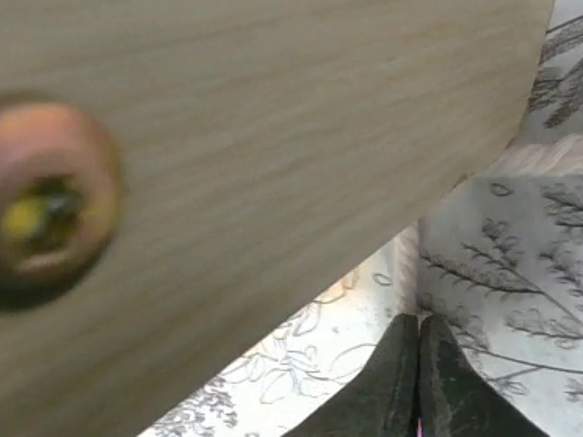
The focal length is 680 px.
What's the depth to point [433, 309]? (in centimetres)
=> 14.8
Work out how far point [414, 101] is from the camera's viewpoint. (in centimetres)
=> 9.1
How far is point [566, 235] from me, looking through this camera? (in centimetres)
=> 12.2
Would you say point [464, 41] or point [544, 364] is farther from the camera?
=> point [544, 364]
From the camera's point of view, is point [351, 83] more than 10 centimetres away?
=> No
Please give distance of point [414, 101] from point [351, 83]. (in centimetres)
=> 1.5
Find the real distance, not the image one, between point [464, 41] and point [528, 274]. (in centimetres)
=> 5.6
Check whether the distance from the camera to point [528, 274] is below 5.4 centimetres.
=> No
